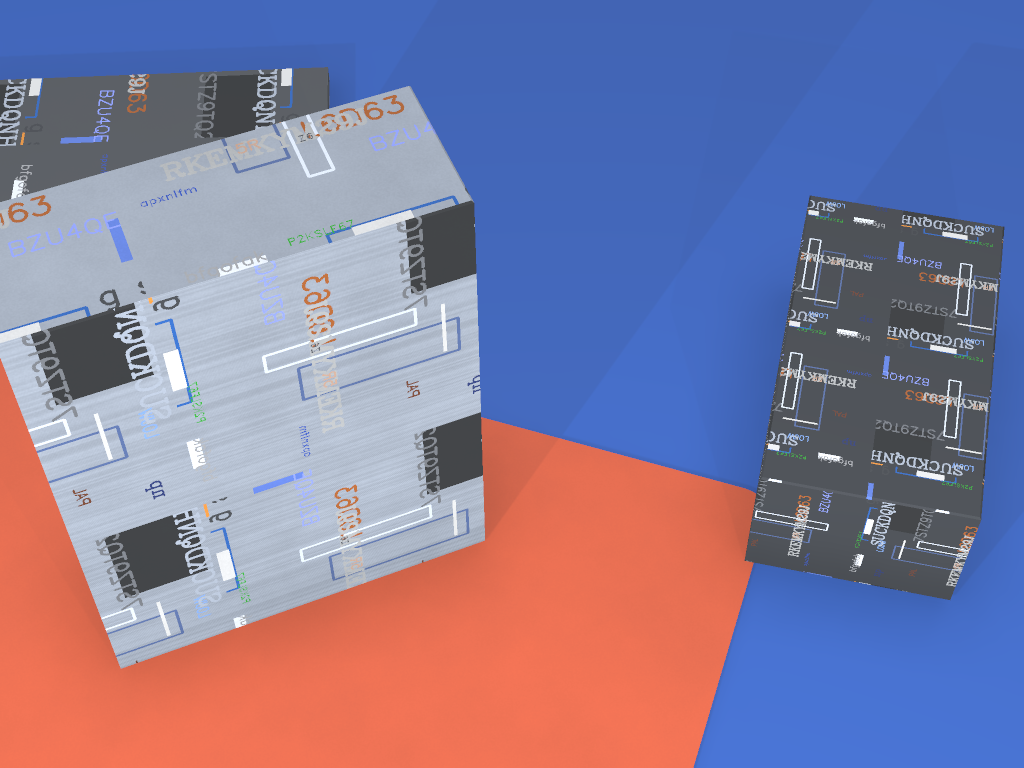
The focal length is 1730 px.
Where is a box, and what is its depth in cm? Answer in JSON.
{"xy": [881, 399], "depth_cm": 73.7}
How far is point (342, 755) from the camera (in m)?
0.709
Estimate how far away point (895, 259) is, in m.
0.785
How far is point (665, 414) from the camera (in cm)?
81.6
